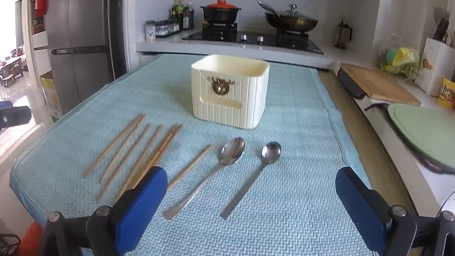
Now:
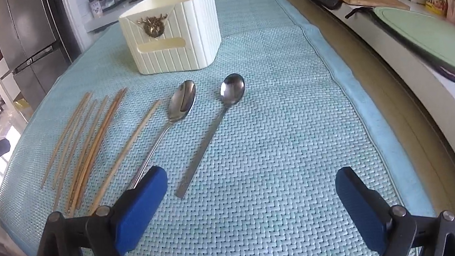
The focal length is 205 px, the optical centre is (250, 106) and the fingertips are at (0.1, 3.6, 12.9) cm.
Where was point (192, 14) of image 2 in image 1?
[254, 87]
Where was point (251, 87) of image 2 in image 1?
[284, 154]
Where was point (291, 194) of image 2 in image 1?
[300, 229]
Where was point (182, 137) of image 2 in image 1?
[229, 178]
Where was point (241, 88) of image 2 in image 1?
[278, 153]
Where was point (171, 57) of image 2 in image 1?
[226, 114]
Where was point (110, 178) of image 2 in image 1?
[166, 192]
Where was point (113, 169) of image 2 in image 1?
[168, 186]
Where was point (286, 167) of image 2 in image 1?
[299, 213]
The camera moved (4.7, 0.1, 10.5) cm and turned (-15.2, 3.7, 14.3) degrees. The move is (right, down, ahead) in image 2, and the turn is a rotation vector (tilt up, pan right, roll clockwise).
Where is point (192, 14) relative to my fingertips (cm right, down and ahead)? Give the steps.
Match in image 1: (254, 87)
Lens distortion: too large to triangulate
Depth by eye ≈ 27.6 cm
Right of the camera ≈ -8.7 cm
Down from the camera ≈ -13.9 cm
Offset = (right, down, depth) − fingertips = (-8.7, -13.9, 27.6) − (0.1, 3.6, 12.9) = (-8.8, -17.5, 14.7) cm
Would the fingertips close on that exact spot? no
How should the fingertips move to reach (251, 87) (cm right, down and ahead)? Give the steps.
Match in image 1: (284, 154)
Lens distortion: small
With the camera's turn undone = (284, 154) rotated by (15.2, -3.7, -14.3) degrees = (274, 91)
Shift in x = 274 − 251 = 23 px
Pixels from centre = 274 − 250 = 24 px
Depth = (focal length × move right − pixels from centre × move ahead) / shift = (205 × 4.7 − 24 × 10.5) / 23 = (963.5 − 252) / 23 = 711.5 / 23 = 30.9 cm
Right of the camera = (x − centre x) × depth / focal length = (251 − 250) × 30.9 / 205 = 0.2 cm
Down from the camera = (y − centre y) × depth / focal length = (87 − 106) × 30.9 / 205 = -2.9 cm
Offset = (right, down, depth) − fingertips = (0.2, -2.9, 30.9) − (0.1, 3.6, 12.9) = (0.1, -6.5, 18.0) cm
Would the fingertips close on that exact spot? no
